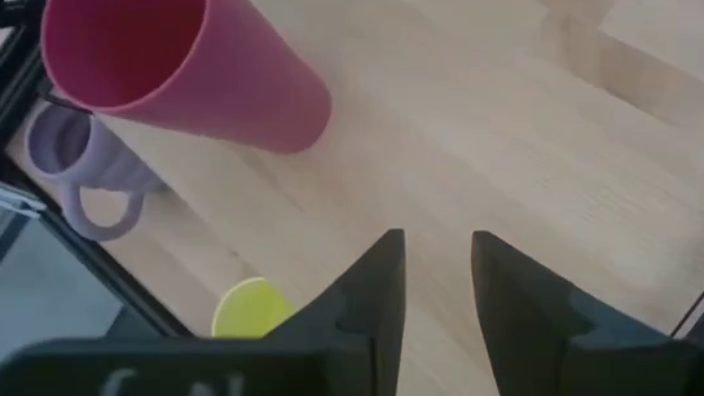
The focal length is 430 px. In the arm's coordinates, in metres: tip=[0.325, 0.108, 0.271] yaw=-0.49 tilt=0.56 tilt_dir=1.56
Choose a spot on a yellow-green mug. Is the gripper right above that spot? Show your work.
Yellow-green mug: pixel (254, 309)
Where the gripper would land: (493, 241)
Offset right in the image ≈ -0.201 m
Offset up in the image ≈ -0.059 m
Image right, in the arm's axes = (cos(yaw), sin(yaw)) = (cos(-0.49), sin(-0.49)) = (0.882, -0.471)
Image up, in the arm's axes = (-sin(yaw), cos(yaw)) = (0.471, 0.882)
Move = offset right × image right + offset up × image up = -0.201 × (0.882, -0.471) + (-0.059) × (0.471, 0.882) = (-0.205, 0.043) m
New position = tip + move = (0.325, 0.108) + (-0.205, 0.043) = (0.120, 0.151) m
Length of the move = √((-0.205)² + 0.043²) = 0.209 m
Lined up (within 0.02 m)? 0.209 ≥ 0.02, so no
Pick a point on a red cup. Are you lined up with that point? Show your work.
Red cup: pixel (167, 57)
Where the gripper would land: (493, 241)
Offset right in the image ≈ -0.144 m
Offset up in the image ≈ 0.089 m
Image right, in the arm's axes = (cos(yaw), sin(yaw)) = (cos(-0.49), sin(-0.49)) = (0.882, -0.471)
Image up, in the arm's axes = (-sin(yaw), cos(yaw)) = (0.471, 0.882)
Move = offset right × image right + offset up × image up = -0.144 × (0.882, -0.471) + 0.089 × (0.471, 0.882) = (-0.085, 0.146) m
New position = tip + move = (0.325, 0.108) + (-0.085, 0.146) = (0.240, 0.254) m
Length of the move = √((-0.085)² + 0.146²) = 0.169 m
Lined up (within 0.02 m)? 0.169 ≥ 0.02, so no
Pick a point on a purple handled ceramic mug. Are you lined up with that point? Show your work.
Purple handled ceramic mug: pixel (78, 155)
Where the gripper would land: (493, 241)
Offset right in the image ≈ -0.378 m
Offset up in the image ≈ 0.076 m
Image right, in the arm's axes = (cos(yaw), sin(yaw)) = (cos(-0.49), sin(-0.49)) = (0.882, -0.471)
Image up, in the arm's axes = (-sin(yaw), cos(yaw)) = (0.471, 0.882)
Move = offset right × image right + offset up × image up = -0.378 × (0.882, -0.471) + 0.076 × (0.471, 0.882) = (-0.298, 0.245) m
New position = tip + move = (0.325, 0.108) + (-0.298, 0.245) = (0.027, 0.353) m
Length of the move = √((-0.298)² + 0.245²) = 0.386 m
Lined up (within 0.02 m)? 0.386 ≥ 0.02, so no
